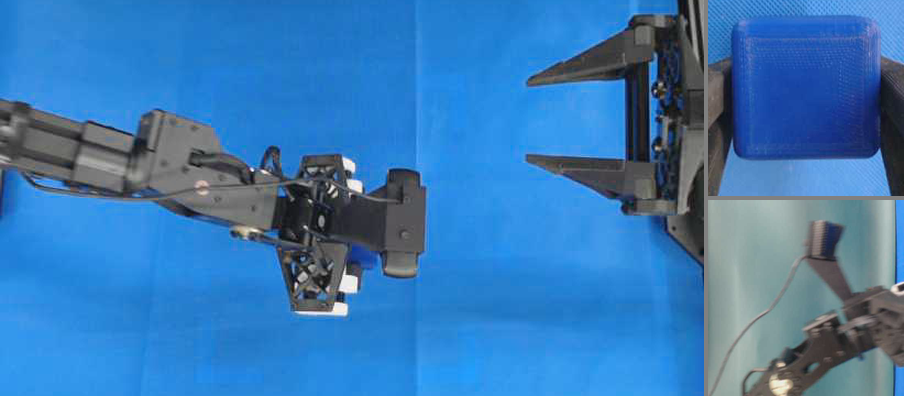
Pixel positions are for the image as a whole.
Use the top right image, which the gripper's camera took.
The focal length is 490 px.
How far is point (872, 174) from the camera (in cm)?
19.5
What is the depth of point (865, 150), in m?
0.130
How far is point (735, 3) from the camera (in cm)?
18.1
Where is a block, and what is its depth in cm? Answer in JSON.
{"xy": [805, 87], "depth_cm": 12.8}
